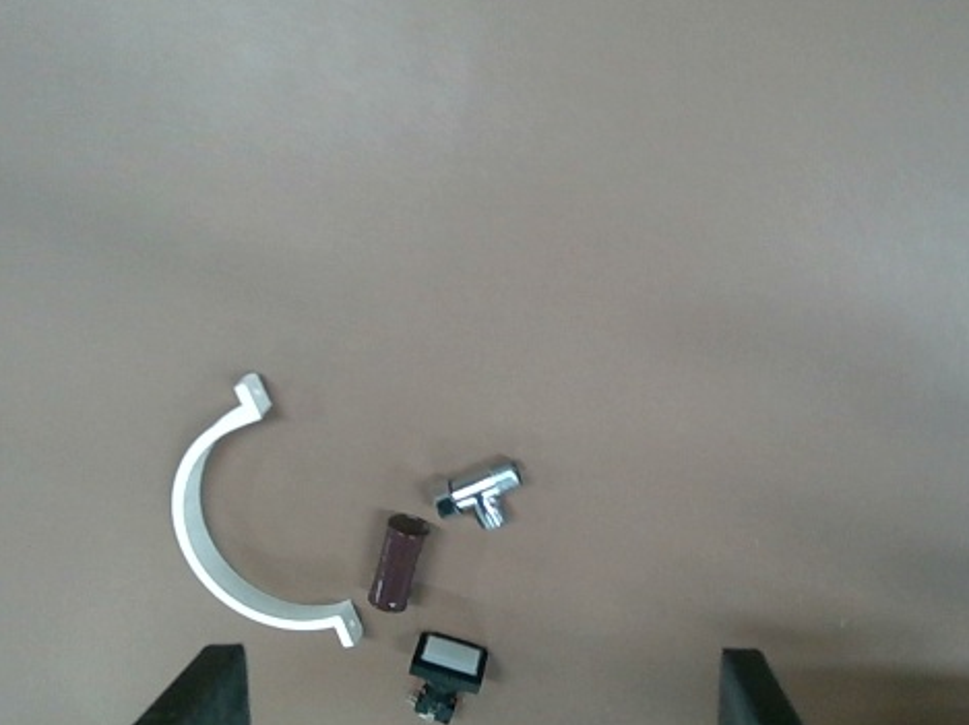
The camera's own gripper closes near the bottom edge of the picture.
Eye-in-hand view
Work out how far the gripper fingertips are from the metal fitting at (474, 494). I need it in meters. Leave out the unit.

0.364

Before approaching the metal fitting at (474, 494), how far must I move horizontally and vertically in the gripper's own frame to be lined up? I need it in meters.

0.029 left, 0.038 down

